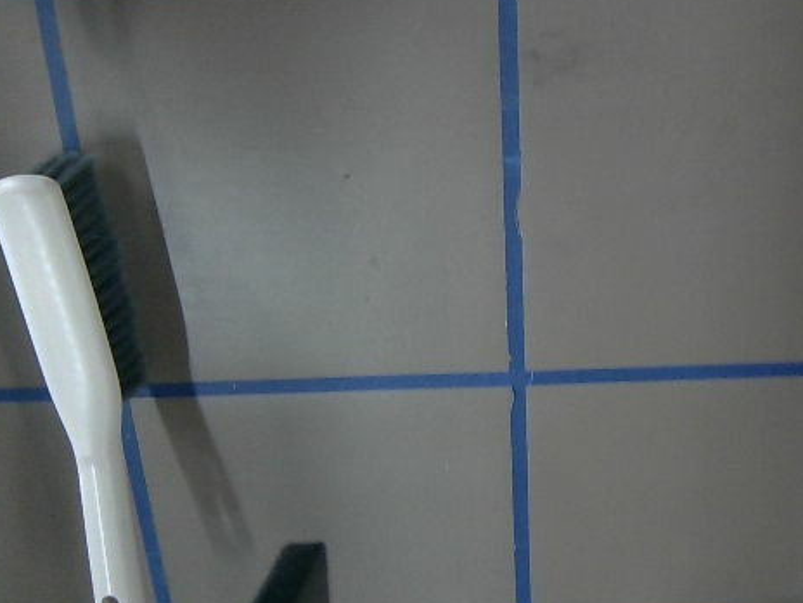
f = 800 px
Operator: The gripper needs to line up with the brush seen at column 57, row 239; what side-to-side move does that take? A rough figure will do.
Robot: left by 0.24 m
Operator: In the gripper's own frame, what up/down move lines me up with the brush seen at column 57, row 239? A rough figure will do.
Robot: up by 0.05 m
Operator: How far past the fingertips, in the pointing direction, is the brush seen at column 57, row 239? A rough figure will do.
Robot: approx. 0.25 m
